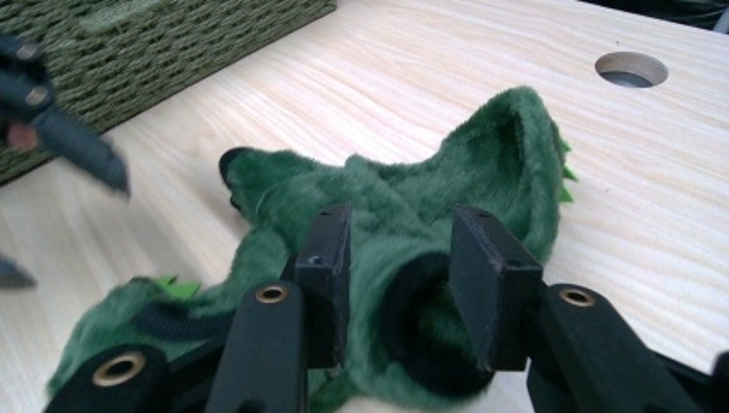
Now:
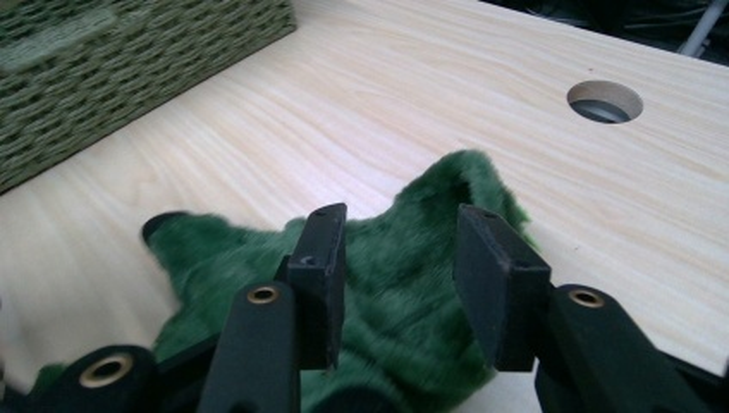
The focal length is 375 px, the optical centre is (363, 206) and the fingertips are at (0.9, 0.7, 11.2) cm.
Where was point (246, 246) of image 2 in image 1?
[315, 173]
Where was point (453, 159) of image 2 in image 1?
[501, 97]
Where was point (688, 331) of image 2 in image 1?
[711, 255]
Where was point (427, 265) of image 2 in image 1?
[472, 200]
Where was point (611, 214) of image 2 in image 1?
[639, 162]
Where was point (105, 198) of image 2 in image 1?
[168, 150]
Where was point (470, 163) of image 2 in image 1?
[519, 96]
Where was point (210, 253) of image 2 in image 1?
[285, 177]
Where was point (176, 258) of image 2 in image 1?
[252, 182]
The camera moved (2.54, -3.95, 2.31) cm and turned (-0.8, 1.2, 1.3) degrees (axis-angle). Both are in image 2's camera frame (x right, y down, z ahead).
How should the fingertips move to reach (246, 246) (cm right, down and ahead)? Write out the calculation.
Match in image 1: (315, 173)
Lens distortion: small
Corrected for the turn = (315, 173) rotated by (0.8, -1.2, -1.3) degrees = (306, 169)
Parallax in y = 169 - 246 = -77 px
Pixels from centre = 169 - 206 = -37 px
Depth = (focal length · move down - pixels from centre · move ahead) / parallax = (375 · (-3.95) - (-37) · 2.31) / (-77) = (-1481.25 - (-85.47)) / (-77) = -1395.78 / (-77) = 18.1 cm
Right of the camera = (x - centre x) · depth / focal length = (246 - 363) · 18.1 / 375 = -5.6 cm
Down from the camera = (y - centre y) · depth / focal length = (246 - 206) · 18.1 / 375 = 1.9 cm
From the fingertips = (right, down, depth) - fingertips = (-5.6, 1.9, 18.1) - (0.9, 0.7, 11.2) = (-6.5, 1.2, 6.9) cm
If I closed now, would that point be between the fingertips? no
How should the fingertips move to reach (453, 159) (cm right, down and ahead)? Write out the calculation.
Match in image 1: (501, 97)
Lens distortion: small
Corrected for the turn = (501, 97) rotated by (0.8, -1.2, -1.3) degrees = (490, 89)
Parallax in y = 89 - 159 = -70 px
Pixels from centre = 89 - 206 = -117 px
Depth = (focal length · move down - pixels from centre · move ahead) / parallax = (375 · (-3.95) - (-117) · 2.31) / (-70) = (-1481.25 - (-270.27)) / (-70) = -1210.98 / (-70) = 17.3 cm
Right of the camera = (x - centre x) · depth / focal length = (453 - 363) · 17.3 / 375 = 4.2 cm
Down from the camera = (y - centre y) · depth / focal length = (159 - 206) · 17.3 / 375 = -2.2 cm
From the fingertips = (right, down, depth) - fingertips = (4.2, -2.2, 17.3) - (0.9, 0.7, 11.2) = (3.3, -2.9, 6.1) cm
If I closed now, would that point be between the fingertips? no
